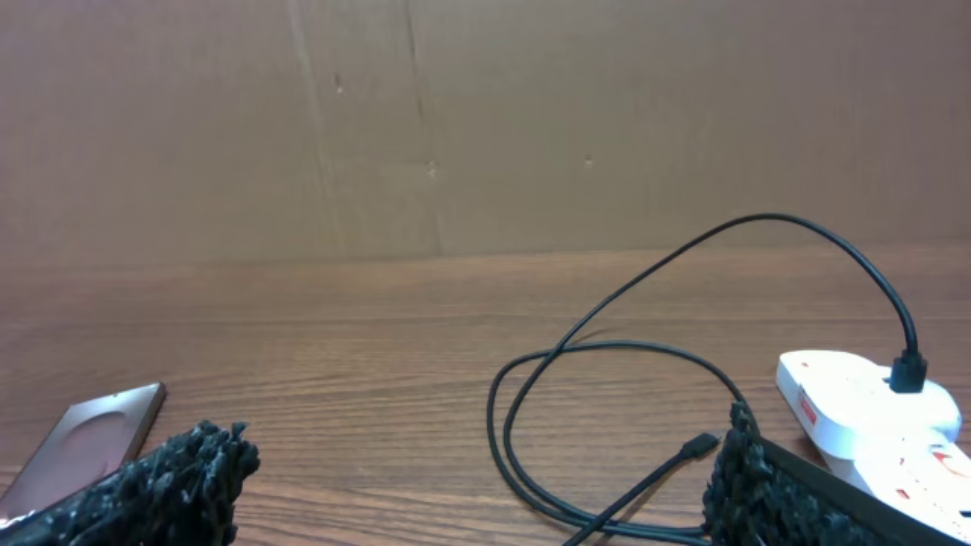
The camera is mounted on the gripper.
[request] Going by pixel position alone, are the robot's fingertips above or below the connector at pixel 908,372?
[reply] below
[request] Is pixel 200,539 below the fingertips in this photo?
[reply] yes
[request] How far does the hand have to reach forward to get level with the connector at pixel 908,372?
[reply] 14.5 cm
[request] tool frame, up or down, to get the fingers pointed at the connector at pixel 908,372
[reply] down
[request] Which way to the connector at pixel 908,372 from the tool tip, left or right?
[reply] right
